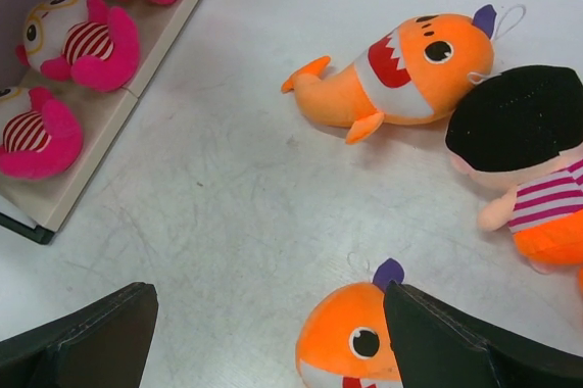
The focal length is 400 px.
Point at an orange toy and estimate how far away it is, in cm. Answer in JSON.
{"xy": [411, 78], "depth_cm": 36.3}
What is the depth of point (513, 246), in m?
0.376
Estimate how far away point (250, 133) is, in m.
0.513
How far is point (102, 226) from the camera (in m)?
0.555
